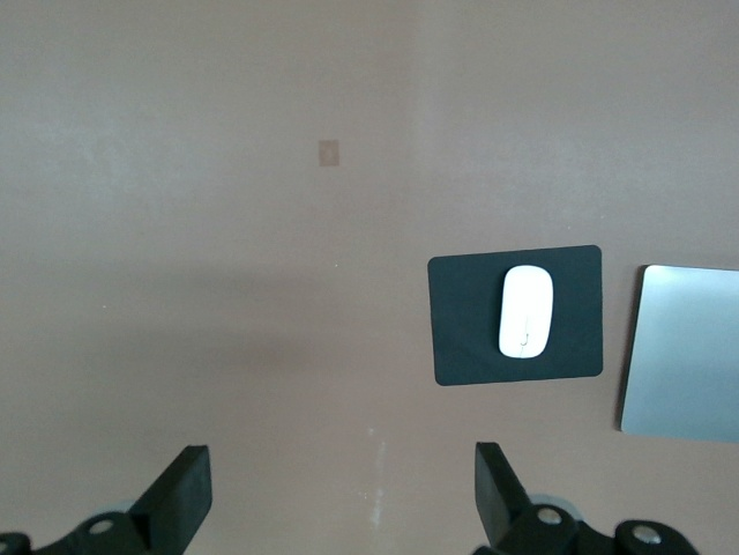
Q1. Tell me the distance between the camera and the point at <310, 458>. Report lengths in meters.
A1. 0.593 m

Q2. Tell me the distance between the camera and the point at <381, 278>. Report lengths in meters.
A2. 0.550 m

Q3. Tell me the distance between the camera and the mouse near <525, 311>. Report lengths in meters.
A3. 0.528 m

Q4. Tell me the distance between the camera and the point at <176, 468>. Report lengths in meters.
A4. 0.131 m

